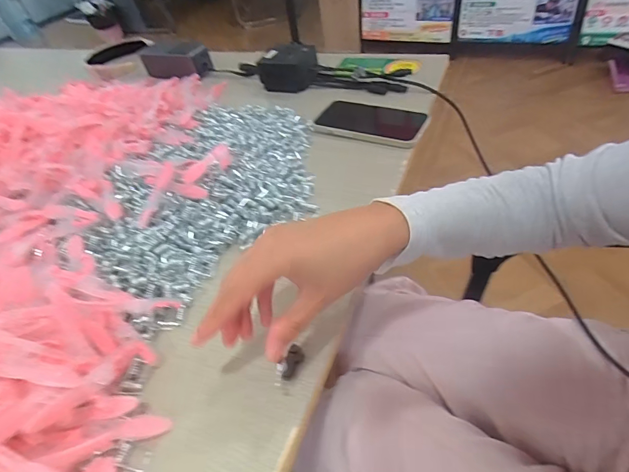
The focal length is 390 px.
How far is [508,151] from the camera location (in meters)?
1.669

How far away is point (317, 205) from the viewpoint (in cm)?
41.2

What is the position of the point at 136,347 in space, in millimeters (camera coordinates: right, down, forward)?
(-137, 85, 308)

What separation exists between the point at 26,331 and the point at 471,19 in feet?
7.336

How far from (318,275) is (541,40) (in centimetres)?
216.6

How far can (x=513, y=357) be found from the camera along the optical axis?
0.377 metres

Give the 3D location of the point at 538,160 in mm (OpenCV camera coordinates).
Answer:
(1035, -350, 1720)

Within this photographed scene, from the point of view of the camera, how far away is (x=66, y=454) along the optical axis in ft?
0.812

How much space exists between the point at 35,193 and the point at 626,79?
88.22 inches

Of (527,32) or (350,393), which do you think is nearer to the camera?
(350,393)

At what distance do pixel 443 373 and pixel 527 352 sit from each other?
95 mm

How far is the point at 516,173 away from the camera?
1.085 feet

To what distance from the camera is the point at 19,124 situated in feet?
1.738

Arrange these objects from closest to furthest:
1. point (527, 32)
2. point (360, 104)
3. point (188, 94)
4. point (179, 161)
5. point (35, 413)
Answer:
point (35, 413), point (179, 161), point (360, 104), point (188, 94), point (527, 32)

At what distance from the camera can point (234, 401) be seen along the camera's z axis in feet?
0.941

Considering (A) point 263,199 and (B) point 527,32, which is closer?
(A) point 263,199

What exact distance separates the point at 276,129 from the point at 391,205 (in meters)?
0.300

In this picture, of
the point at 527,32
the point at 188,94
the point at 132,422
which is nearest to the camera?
the point at 132,422

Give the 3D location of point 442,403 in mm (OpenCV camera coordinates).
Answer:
(120, 157, 363)

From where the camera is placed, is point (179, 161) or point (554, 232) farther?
point (179, 161)

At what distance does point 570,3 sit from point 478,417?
211.7 centimetres

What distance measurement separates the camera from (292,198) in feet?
1.381

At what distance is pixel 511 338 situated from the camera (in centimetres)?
38.3
